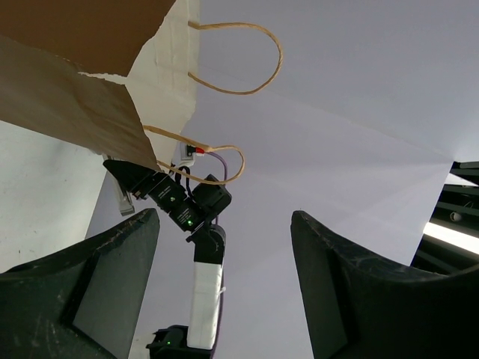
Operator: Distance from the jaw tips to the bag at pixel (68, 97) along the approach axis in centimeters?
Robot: 10.2 centimeters
